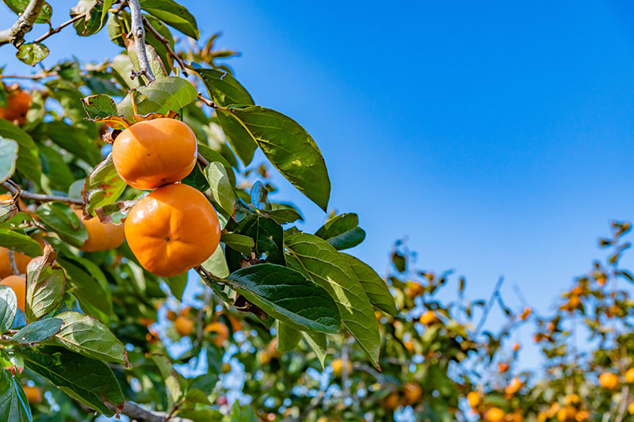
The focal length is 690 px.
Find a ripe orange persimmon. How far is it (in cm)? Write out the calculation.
Location: (172, 230)
Endpoints: (132, 251), (213, 209)
Span in pixels = sqrt((213 - 132)**2 + (251 - 209)**2) = 91 px
Real span ~ 6.7 cm
Depth = focal length * real span / span in pixels = 690 * 6.7 / 91 = 50.8 cm
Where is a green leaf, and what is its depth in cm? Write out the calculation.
Location: (338, 287)
Endpoints: (297, 233), (378, 366)
Span in pixels = sqrt((378 - 297)**2 + (366 - 233)**2) = 156 px
Real span ~ 13.1 cm
Depth = focal length * real span / span in pixels = 690 * 13.1 / 156 = 57.9 cm
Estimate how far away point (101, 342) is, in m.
0.541
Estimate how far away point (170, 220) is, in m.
0.494
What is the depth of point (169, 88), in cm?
50.8
